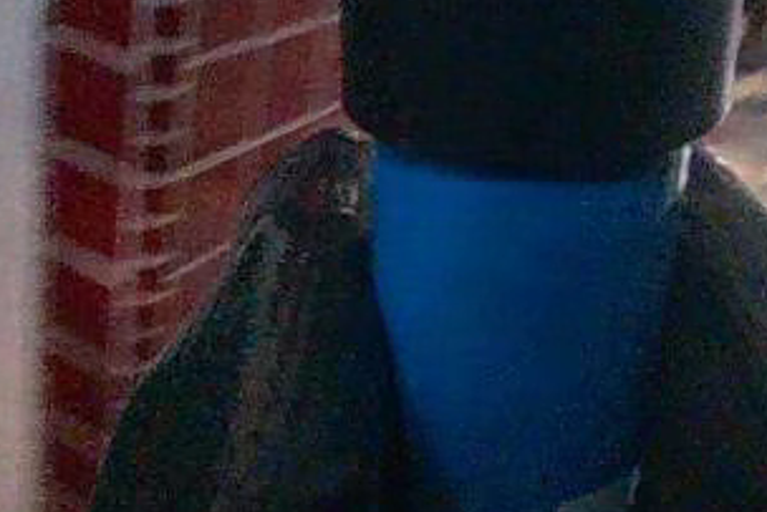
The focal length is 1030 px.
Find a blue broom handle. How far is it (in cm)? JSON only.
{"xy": [513, 331], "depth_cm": 6.4}
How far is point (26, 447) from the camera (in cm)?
51.8
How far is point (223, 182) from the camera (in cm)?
42.0
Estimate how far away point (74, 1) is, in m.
0.384
